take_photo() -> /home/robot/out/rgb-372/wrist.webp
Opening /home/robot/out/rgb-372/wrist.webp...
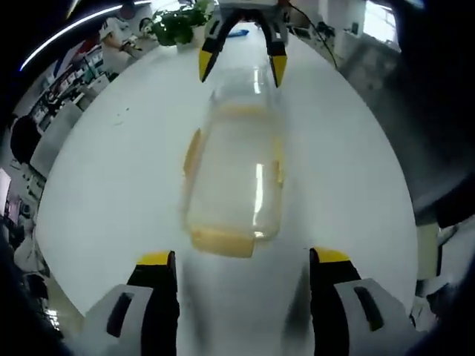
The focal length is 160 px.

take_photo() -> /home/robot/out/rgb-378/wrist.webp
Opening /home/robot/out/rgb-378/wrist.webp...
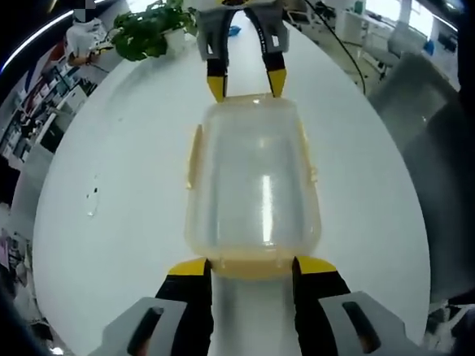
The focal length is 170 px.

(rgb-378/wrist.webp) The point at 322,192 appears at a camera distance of 20 cm.
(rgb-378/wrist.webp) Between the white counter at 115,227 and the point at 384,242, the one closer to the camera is the point at 384,242.
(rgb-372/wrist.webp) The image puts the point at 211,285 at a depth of 13 cm.
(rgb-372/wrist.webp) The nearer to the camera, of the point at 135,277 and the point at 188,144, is the point at 135,277.
